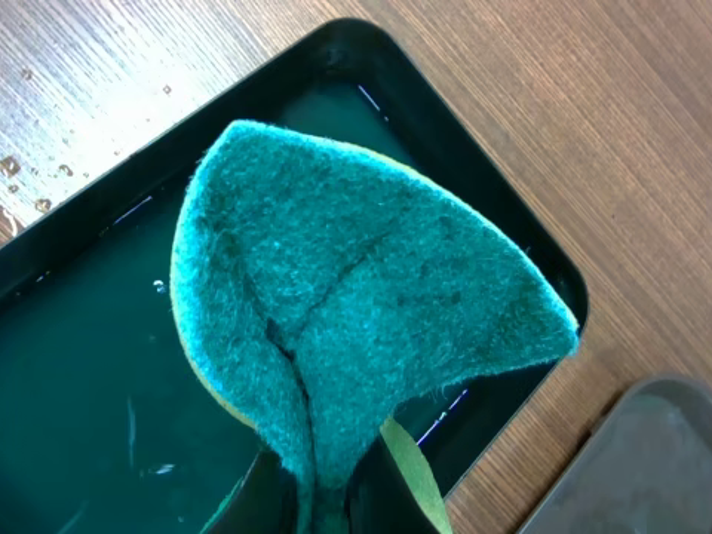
Q: What's the z-distance of the teal sponge at (356, 297) from the camera? I need it in inches. Answer in a sentence.
A: The distance from the camera to the teal sponge at (356, 297) is 3.3 in.
Q: Is pixel (300, 76) or is pixel (120, 478) the farther one from the camera? Answer in a sentence.
A: In terms of distance to the camera, between pixel (300, 76) and pixel (120, 478) the larger belongs to pixel (300, 76).
Q: Would pixel (509, 202) be more than 4 in from the camera in this shot? (yes/no)
A: yes
Q: Camera distance of pixel (548, 427)? I need it in inches. Answer in a sentence.
A: Along the camera's viewing axis, pixel (548, 427) is 10.5 in out.
Q: Let me know the depth of pixel (152, 341). I need it in inches. Answer in a sentence.
A: Pixel (152, 341) has a depth from the camera of 8.2 in.
Q: In terms of distance from the camera, does pixel (466, 441) exceed pixel (340, 430)? (yes/no)
A: yes
Q: How far from pixel (300, 76) is the teal sponge at (356, 297)? I need it in inches. Answer in a sentence.
A: Measured point to point, the teal sponge at (356, 297) and pixel (300, 76) are 7.1 in apart.
